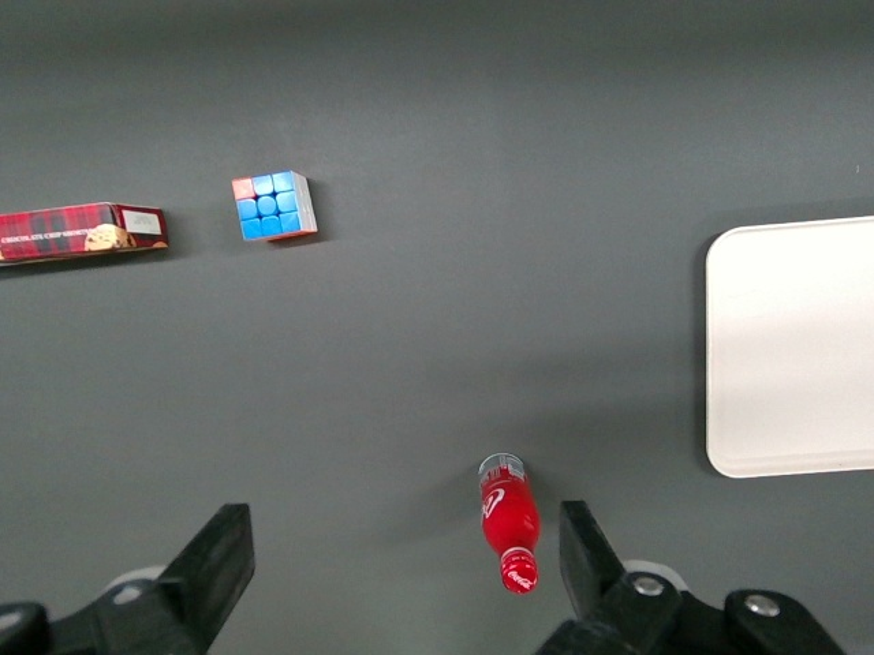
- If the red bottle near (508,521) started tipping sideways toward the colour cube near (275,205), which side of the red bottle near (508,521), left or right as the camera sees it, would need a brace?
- left
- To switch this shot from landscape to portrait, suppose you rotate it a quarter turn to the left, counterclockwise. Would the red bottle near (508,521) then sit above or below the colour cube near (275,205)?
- above
